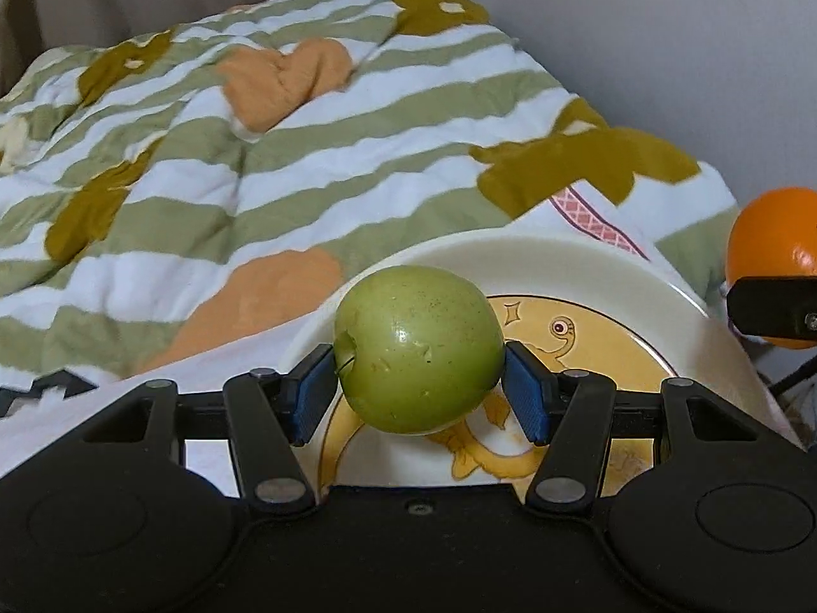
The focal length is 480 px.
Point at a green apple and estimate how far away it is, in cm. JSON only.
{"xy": [419, 352], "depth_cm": 13.0}
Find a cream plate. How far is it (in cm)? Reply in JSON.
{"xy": [585, 303], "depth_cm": 21.2}
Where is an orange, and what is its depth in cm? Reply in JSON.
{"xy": [794, 231], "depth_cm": 11.6}
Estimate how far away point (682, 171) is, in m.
0.409
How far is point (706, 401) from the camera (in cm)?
8.6
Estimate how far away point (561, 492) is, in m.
0.061
